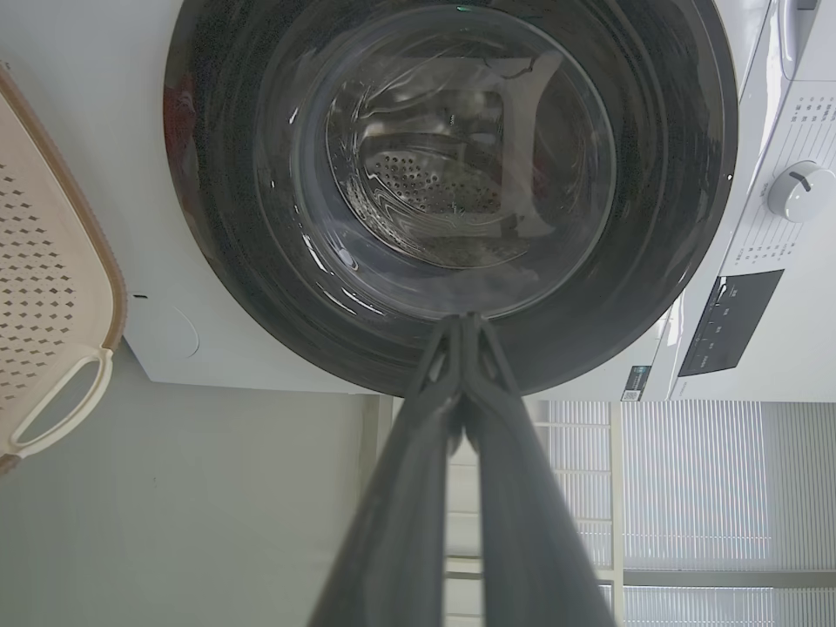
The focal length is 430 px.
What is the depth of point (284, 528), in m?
1.085
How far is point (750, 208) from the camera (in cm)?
42.9
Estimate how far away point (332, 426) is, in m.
1.385
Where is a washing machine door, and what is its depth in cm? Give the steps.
Pixel: (246, 260)
Opposite edges: (178, 198), (726, 198)
Apparent span = 726 - 178 = 548 px
Actual span ≈ 49.0 cm
Distance from the camera = focal length * actual span / apparent span = 430 * 49.0 / 548 = 38.4 cm
